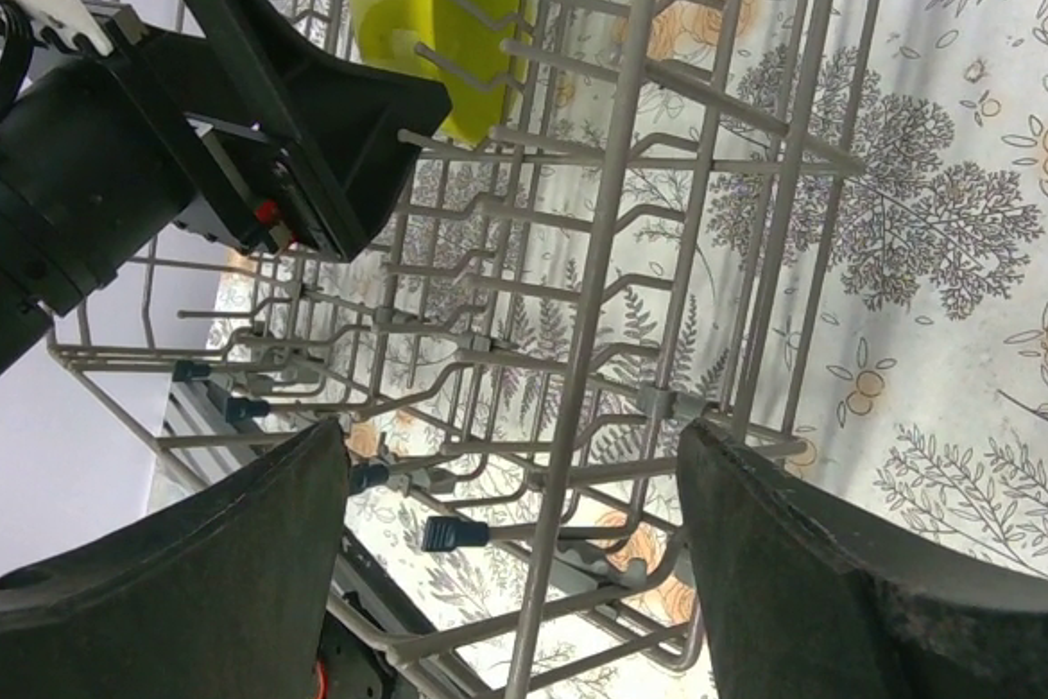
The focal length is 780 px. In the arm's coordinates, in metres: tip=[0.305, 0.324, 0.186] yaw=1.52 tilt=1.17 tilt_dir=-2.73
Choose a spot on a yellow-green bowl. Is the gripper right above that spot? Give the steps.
Yellow-green bowl: at (409, 17)
Going straight down, the gripper lands at: (882, 425)
Gap right in the image ≈ -0.137 m
Gap up in the image ≈ 0.164 m
Image right, in the arm's axes = (cos(yaw), sin(yaw)) = (cos(1.52), sin(1.52)) = (0.051, 0.999)
Image up, in the arm's axes = (-sin(yaw), cos(yaw)) = (-0.999, 0.051)
Move = gap right · image right + gap up · image up = -0.137 · (0.051, 0.999) + 0.164 · (-0.999, 0.051) = (-0.171, -0.128) m
Goal = tip + move = (0.305, 0.324) + (-0.171, -0.128) = (0.134, 0.196) m
Distance to move = √((-0.171)² + (-0.128)²) = 0.214 m
Lined up (within 0.02 m)? 0.214 ≥ 0.02, so no
